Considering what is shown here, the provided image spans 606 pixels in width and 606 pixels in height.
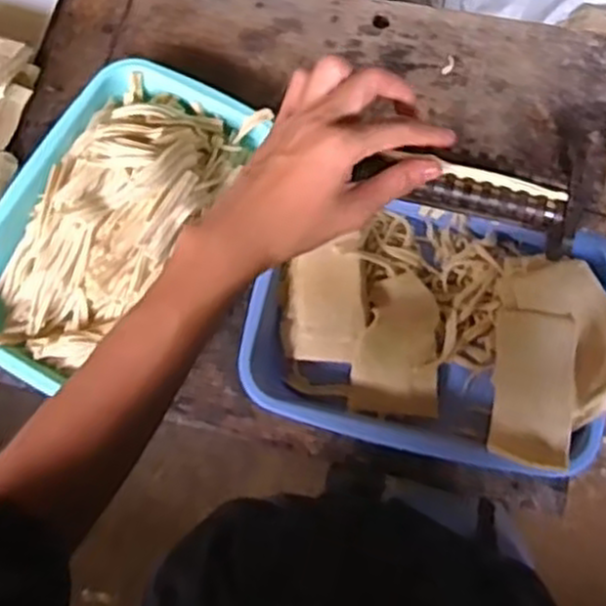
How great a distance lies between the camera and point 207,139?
29.81 inches

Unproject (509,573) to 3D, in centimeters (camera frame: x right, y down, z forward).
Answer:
(16.6, 20.8, 65.5)

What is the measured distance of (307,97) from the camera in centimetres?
45.8

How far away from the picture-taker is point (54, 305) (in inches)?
28.96

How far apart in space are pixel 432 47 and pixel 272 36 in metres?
0.171

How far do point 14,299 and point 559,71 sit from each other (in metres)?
0.580

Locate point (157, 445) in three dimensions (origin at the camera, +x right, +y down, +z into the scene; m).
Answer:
(-0.269, 0.254, 1.554)

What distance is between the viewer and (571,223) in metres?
0.484

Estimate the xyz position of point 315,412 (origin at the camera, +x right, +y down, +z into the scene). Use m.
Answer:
(0.012, 0.092, 0.715)

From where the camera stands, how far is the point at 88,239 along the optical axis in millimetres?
720

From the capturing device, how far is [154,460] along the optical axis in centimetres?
154.8

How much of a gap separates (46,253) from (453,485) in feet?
1.384

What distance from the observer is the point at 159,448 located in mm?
1550

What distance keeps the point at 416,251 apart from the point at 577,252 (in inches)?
5.77

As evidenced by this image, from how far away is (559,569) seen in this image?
1.529 meters

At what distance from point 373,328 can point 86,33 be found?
45.1 cm

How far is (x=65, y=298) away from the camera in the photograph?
73.3cm

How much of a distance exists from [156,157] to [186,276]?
0.279 metres
